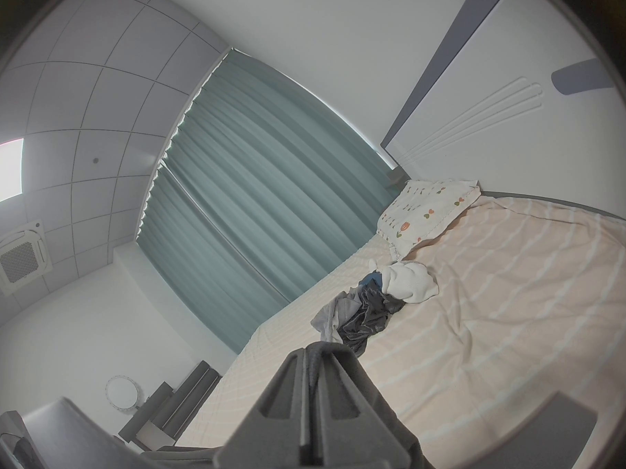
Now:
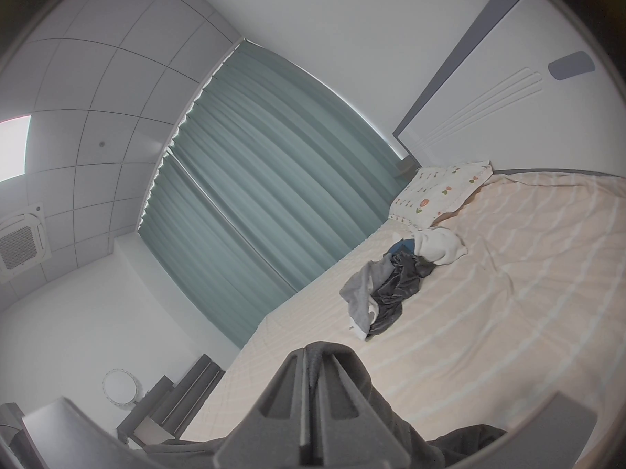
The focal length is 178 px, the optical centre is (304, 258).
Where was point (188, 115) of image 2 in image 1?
[179, 127]
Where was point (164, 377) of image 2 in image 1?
[164, 383]
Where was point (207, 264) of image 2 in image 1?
[203, 274]
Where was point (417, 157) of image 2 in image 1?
[405, 169]
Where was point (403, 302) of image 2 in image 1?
[369, 339]
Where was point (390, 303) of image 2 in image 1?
[355, 340]
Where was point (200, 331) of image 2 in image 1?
[199, 338]
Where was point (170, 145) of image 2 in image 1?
[164, 157]
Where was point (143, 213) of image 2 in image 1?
[141, 223]
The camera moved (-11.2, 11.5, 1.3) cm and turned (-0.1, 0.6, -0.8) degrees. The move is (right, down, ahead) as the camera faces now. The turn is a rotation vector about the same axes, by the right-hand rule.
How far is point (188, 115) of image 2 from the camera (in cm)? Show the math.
In image 1: (179, 127)
Lens distortion: too large to triangulate
Estimated depth ≈ 159.8 cm
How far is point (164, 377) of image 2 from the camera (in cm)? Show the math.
In image 1: (164, 383)
Lens distortion: too large to triangulate
Estimated depth ≈ 167.4 cm
